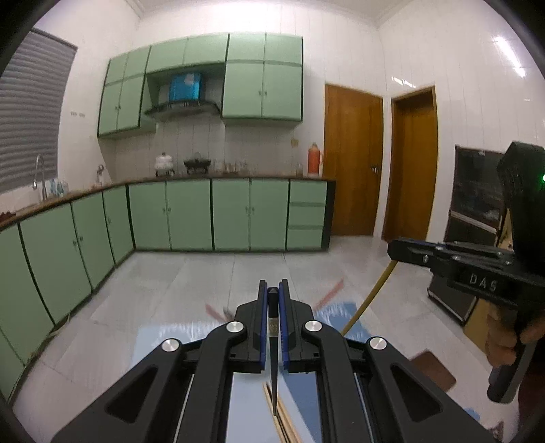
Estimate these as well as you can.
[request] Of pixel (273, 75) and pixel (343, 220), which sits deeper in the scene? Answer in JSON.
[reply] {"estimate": "pixel (343, 220)"}
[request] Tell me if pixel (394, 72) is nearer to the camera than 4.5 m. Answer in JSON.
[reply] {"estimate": true}
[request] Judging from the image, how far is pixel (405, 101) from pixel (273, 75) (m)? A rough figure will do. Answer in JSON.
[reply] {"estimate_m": 1.7}
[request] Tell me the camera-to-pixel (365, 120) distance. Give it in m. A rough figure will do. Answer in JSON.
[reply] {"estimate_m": 2.3}
